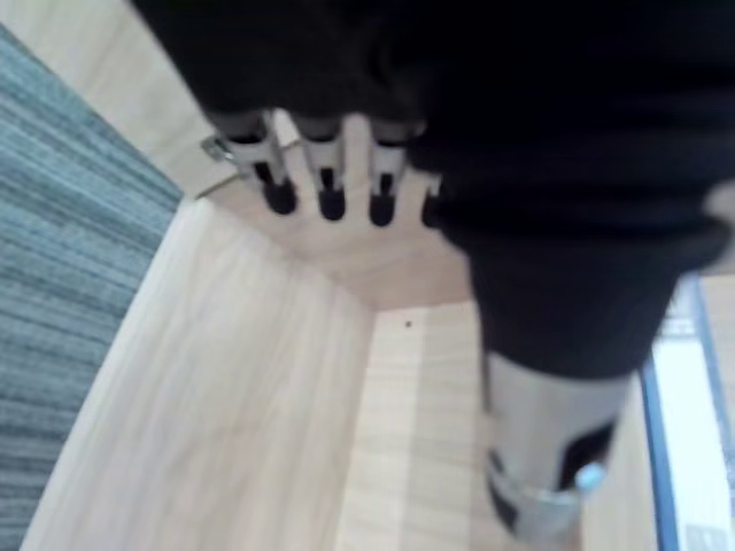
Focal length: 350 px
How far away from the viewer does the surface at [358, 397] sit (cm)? 57.4 cm
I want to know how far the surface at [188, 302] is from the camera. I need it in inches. 14.8 in
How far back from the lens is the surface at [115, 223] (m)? 0.395 m
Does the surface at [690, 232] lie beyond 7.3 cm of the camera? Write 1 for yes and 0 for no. 0
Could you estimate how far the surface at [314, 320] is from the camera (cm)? 51.3 cm
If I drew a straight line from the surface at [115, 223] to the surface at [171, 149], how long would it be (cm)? 12.2 cm
